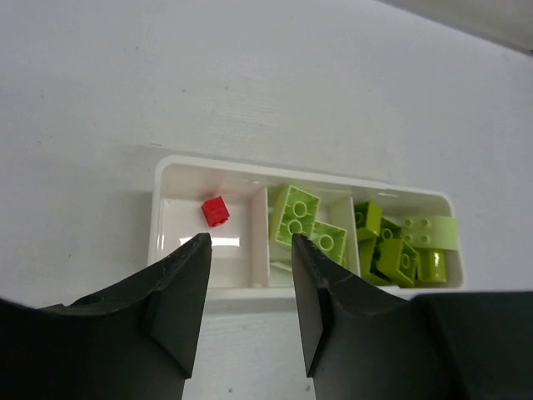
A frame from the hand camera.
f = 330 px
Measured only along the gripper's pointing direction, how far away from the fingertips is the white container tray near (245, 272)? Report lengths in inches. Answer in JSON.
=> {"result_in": 2.1}
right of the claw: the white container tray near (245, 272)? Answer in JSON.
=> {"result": false}
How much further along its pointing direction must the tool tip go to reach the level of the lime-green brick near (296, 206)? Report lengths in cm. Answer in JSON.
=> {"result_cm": 8.8}
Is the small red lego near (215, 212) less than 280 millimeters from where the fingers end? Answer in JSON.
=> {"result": true}
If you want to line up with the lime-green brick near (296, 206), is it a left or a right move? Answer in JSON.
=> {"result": "right"}
